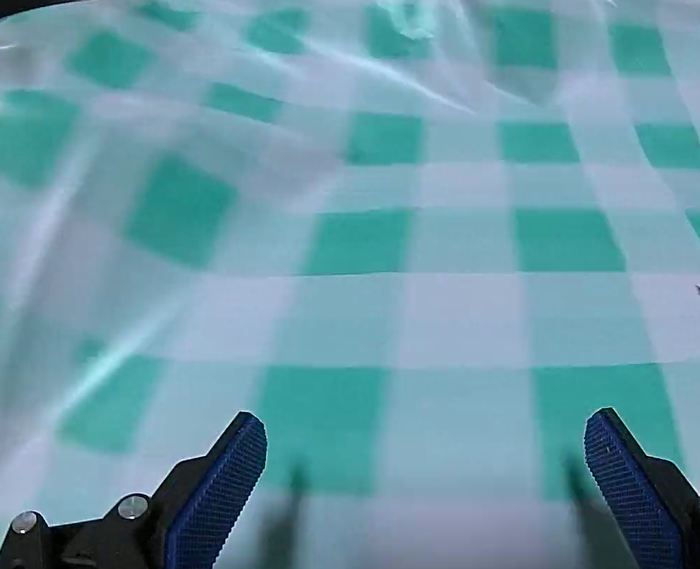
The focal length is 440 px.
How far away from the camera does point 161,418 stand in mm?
179

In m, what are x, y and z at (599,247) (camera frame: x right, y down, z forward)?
(0.128, -0.021, 0.199)

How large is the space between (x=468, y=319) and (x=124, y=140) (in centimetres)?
20.9

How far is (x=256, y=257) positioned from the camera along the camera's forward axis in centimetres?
24.6

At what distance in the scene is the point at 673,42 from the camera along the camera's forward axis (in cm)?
27.1

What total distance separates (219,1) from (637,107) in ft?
1.293

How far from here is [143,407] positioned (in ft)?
0.607

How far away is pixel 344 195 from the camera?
277 millimetres

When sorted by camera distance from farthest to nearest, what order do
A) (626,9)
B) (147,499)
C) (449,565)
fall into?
(626,9)
(449,565)
(147,499)

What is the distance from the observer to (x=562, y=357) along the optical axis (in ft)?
0.521

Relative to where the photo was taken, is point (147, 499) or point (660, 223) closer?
point (147, 499)

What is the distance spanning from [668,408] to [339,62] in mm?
338

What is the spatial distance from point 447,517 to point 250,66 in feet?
1.125

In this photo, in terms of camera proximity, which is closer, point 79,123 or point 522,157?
point 79,123

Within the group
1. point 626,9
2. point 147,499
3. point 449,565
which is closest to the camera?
point 147,499

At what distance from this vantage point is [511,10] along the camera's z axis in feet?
0.972

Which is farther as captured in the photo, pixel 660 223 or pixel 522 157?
pixel 522 157

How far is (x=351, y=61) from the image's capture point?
33.2cm

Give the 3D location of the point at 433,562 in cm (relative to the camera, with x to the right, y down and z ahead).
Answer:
(2.3, 8.8, 11.6)

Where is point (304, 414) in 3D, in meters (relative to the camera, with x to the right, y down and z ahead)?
(-0.019, 0.051, 0.167)

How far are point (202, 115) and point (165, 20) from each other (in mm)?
173

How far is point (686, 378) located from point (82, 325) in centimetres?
28.8

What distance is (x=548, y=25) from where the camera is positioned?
0.296m
